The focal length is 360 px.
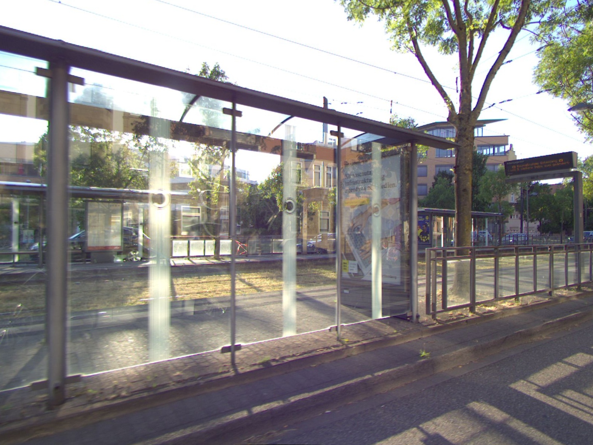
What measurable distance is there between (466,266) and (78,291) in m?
8.27

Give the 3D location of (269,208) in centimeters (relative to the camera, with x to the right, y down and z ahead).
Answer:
(-340, -160, 4505)

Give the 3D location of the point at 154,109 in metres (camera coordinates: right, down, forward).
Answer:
(-1.16, -0.89, 2.95)

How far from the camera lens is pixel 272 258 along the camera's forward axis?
14602mm

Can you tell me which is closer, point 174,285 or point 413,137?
point 413,137

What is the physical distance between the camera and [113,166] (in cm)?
2328

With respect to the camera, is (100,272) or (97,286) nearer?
(97,286)

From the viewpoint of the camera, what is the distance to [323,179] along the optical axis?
19.9 meters

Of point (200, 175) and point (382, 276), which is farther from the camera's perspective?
point (200, 175)

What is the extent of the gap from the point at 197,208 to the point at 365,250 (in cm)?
3966

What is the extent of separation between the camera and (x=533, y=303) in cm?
653

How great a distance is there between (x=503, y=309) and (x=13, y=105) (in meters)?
6.99

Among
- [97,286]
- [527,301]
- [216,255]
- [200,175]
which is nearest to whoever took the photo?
[527,301]

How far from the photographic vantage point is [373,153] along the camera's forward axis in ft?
14.9

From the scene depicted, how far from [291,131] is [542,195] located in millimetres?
69537

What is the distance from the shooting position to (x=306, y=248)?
2222 centimetres

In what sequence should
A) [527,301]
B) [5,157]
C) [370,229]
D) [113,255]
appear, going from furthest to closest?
[5,157]
[113,255]
[527,301]
[370,229]

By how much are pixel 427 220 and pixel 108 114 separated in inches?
871

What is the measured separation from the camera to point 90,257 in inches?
521

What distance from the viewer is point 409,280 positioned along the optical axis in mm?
4859

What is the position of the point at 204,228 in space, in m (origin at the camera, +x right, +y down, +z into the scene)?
(-10.16, 0.67, 39.56)

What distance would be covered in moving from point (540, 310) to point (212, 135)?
5910 millimetres

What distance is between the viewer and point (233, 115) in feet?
11.1
